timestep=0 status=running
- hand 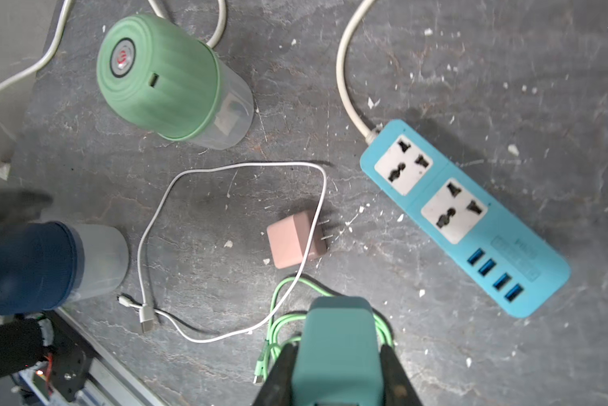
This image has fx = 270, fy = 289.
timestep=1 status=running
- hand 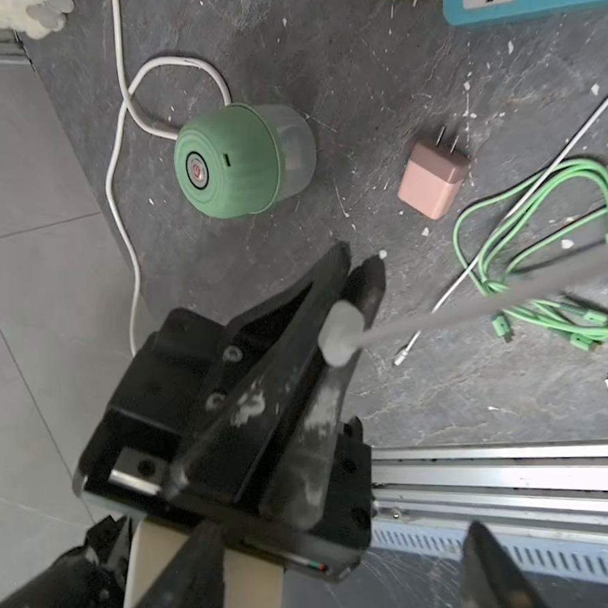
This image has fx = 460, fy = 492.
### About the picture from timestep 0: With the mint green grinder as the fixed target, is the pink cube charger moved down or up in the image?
up

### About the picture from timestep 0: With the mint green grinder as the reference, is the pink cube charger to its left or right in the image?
right

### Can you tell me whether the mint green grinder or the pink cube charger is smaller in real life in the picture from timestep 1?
the pink cube charger

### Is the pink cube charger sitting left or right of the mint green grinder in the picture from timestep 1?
right

